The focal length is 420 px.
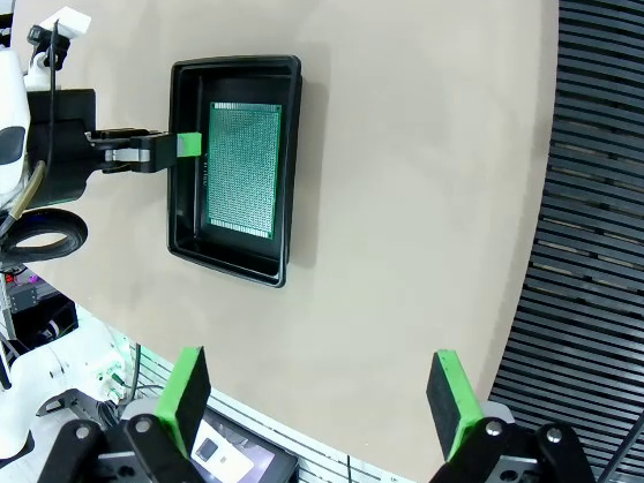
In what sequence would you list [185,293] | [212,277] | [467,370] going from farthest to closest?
[185,293], [212,277], [467,370]

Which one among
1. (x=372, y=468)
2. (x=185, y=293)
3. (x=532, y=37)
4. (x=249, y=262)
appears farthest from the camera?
(x=372, y=468)

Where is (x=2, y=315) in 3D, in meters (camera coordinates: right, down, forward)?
(-2.108, 0.487, 2.121)

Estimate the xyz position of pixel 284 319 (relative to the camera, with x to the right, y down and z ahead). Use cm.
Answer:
(-3.6, 7.5, 39.0)

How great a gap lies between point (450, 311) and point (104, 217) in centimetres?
45.8

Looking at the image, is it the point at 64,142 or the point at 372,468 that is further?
the point at 372,468

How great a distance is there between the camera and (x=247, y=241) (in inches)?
15.31

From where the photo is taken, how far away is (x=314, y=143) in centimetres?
33.2

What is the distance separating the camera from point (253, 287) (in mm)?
400

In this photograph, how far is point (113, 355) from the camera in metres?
0.817

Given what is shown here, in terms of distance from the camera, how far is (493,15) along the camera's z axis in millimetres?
239

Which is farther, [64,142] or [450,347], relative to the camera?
[450,347]

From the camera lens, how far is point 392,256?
0.321 meters

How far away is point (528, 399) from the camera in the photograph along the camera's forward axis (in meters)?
0.265

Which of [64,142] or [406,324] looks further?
[406,324]

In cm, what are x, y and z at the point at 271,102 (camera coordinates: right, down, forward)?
(-4.3, -12.1, 34.2)

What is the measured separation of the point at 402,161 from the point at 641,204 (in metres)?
0.174

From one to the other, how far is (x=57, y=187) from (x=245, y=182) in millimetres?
171

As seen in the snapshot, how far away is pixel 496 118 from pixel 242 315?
30.4cm

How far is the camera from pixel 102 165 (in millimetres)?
287

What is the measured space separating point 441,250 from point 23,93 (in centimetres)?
30.9

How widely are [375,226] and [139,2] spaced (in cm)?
38.2

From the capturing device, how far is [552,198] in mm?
232
